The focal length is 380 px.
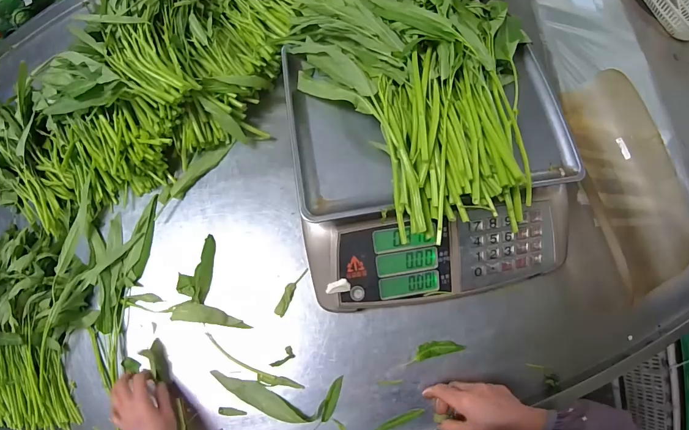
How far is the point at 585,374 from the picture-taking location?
1.374 feet

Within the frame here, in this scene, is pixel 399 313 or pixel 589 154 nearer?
pixel 399 313

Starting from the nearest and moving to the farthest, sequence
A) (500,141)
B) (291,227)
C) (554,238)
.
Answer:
(500,141)
(554,238)
(291,227)

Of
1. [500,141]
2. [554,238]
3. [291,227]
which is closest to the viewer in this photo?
[500,141]

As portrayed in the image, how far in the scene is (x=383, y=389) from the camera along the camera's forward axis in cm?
44.1

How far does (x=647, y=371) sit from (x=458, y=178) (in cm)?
94.3

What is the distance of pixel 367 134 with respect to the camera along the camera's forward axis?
0.42 m

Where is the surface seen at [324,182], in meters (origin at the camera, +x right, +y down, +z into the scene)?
(-0.022, -0.035, 0.404)

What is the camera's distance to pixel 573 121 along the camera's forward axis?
53.3cm

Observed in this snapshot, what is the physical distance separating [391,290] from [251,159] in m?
0.28

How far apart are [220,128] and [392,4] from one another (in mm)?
301

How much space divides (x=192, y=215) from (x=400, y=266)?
30.3 centimetres

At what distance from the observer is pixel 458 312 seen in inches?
18.21

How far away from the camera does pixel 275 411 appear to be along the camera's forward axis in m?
0.43

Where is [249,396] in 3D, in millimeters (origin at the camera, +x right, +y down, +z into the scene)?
(-128, 236, 442)

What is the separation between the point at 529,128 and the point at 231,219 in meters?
0.42

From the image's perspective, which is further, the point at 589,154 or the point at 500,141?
the point at 589,154

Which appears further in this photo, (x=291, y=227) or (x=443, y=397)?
(x=291, y=227)

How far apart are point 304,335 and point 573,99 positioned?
0.57 m

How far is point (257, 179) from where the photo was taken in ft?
1.75

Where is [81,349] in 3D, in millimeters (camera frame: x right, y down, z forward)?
(-419, 203, 458)

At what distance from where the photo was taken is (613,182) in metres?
0.50

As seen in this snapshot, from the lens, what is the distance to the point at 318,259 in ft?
1.43
